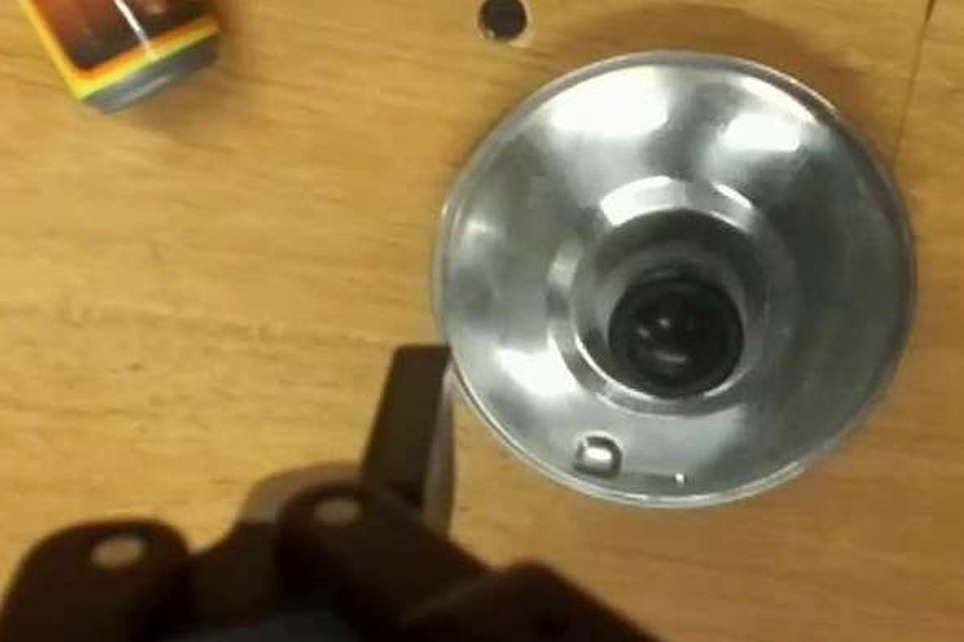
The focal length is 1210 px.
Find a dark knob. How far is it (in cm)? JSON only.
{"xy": [676, 336], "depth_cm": 22.2}
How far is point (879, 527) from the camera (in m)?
0.264
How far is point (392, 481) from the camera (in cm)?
12.1
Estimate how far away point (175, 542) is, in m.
0.108
